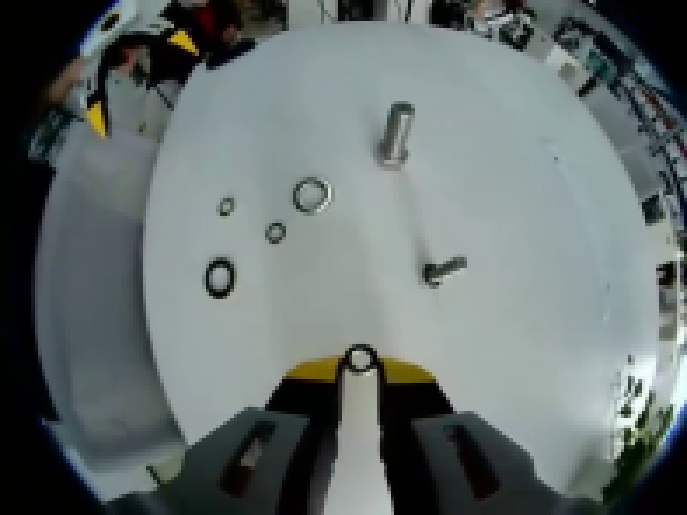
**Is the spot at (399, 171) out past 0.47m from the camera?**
no

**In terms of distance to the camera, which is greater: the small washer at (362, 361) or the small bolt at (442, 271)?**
That's the small bolt.

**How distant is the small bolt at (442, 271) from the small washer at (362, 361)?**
About 0.079m apart.

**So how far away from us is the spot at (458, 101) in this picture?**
Depth: 0.229m.

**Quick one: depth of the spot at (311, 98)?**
Roughly 0.224m from the viewpoint.

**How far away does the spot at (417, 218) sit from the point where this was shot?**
0.188m or so.

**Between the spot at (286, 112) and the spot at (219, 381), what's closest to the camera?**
Going with the spot at (219, 381).

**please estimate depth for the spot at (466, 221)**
Close to 0.188m.

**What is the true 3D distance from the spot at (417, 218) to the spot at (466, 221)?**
About 0.049m apart.

